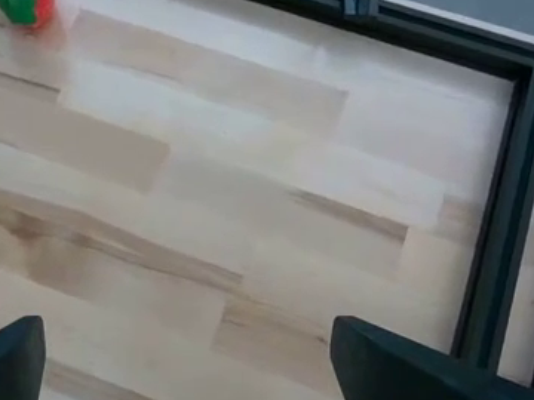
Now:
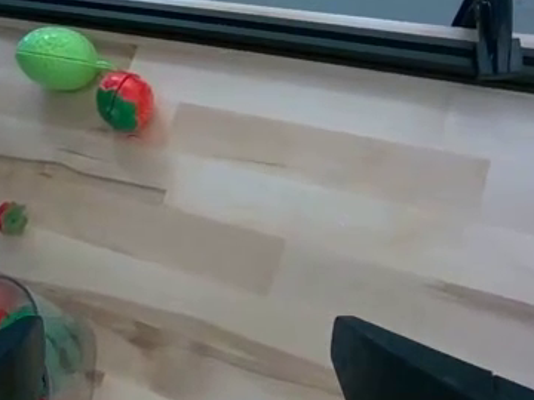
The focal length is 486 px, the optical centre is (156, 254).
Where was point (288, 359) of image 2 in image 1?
[164, 251]
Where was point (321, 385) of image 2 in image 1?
[194, 277]
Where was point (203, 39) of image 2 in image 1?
out of view
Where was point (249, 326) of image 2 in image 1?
[131, 221]
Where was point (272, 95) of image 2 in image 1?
[169, 13]
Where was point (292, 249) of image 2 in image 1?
[176, 153]
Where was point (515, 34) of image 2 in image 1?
out of view
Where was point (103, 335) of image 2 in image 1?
out of view
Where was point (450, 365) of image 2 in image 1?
on the gripper
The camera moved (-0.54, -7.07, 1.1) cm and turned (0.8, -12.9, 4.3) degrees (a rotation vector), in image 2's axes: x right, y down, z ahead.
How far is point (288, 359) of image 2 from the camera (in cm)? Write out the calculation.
Same point in image 1: (164, 251)
Lens distortion: small
Without the rotation = (164, 251) rotated by (-0.8, 12.9, -4.3) degrees = (276, 253)
Parallax in y = 253 - 359 = -106 px
Pixels from centre = 253 - 254 = -1 px
Depth = (focal length * move down - pixels from centre * move ahead) / parallax = (486 * (-7.07) - (-1) * 1.1) / (-106) = (-3436.02 - (-1.1)) / (-106) = -3434.92 / (-106) = 32.4 cm
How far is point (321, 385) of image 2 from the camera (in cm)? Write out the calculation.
Same point in image 1: (194, 277)
Lens distortion: small
Without the rotation = (194, 277) rotated by (-0.8, 12.9, -4.3) degrees = (310, 278)
Parallax in y = 278 - 385 = -107 px
Pixels from centre = 278 - 254 = 24 px
Depth = (focal length * move down - pixels from centre * move ahead) / parallax = (486 * (-7.07) - 24 * 1.1) / (-107) = (-3436.02 - 26.4) / (-107) = -3462.42 / (-107) = 32.4 cm
